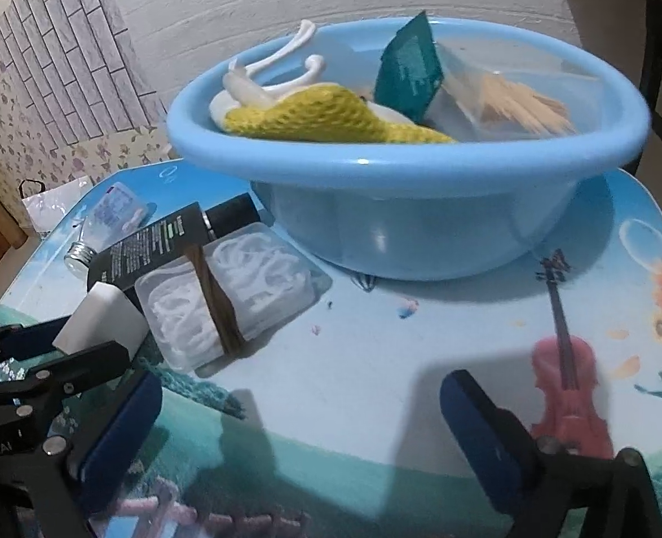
- Is point (420, 480) further back in the scene than point (219, 290)?
Options: No | Yes
- No
- How far off is point (551, 198) from point (239, 161)?
Options: 5.3 cm | 11.5 cm
- 11.5 cm
- Guess how far point (237, 511) is from the lens.
Options: 5.6 cm | 20.3 cm | 3.0 cm | 10.7 cm
- 10.7 cm
- In this picture, how far from the camera is point (186, 400)?
Options: 24.7 cm | 14.4 cm
- 14.4 cm
- Which is at less depth: point (43, 304) or point (551, 198)?
Options: point (43, 304) | point (551, 198)
- point (551, 198)
- Tell me the distance from the camera to point (239, 161).
Options: 9.2 cm | 1.3 cm | 2.5 cm | 4.7 cm
- 9.2 cm
